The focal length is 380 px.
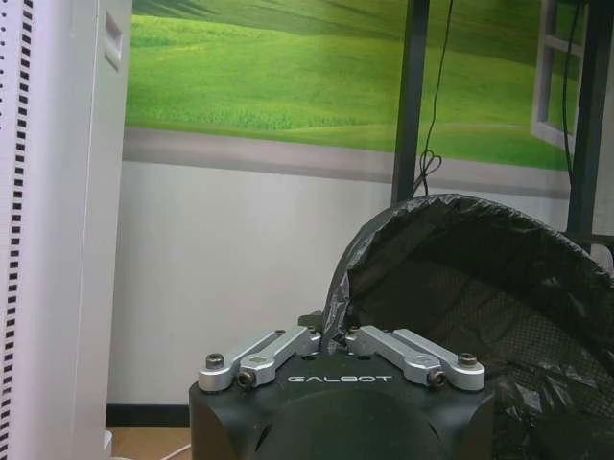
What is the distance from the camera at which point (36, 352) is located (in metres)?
0.470

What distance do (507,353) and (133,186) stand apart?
0.928 m

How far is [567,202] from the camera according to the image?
1.130m

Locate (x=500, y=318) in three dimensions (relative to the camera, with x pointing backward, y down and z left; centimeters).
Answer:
(-28.6, 6.3, -14.6)

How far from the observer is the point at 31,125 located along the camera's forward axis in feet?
1.463

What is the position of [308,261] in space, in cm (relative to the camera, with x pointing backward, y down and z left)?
(-103.0, 6.7, 0.1)

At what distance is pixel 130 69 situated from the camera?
3.098ft

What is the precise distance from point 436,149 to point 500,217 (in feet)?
2.880

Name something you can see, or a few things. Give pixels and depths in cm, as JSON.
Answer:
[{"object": "bin", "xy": [481, 308], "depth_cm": 28.9}]

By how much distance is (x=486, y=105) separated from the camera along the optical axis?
1.080 meters

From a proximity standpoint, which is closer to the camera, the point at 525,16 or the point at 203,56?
the point at 203,56

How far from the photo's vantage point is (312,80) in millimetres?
1008

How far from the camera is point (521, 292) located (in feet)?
0.914

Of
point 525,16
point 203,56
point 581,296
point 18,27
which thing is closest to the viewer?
point 581,296

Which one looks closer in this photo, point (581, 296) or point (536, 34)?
point (581, 296)

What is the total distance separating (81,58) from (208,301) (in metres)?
0.640

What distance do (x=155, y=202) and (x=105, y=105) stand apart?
381 mm

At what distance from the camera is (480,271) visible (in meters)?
0.282
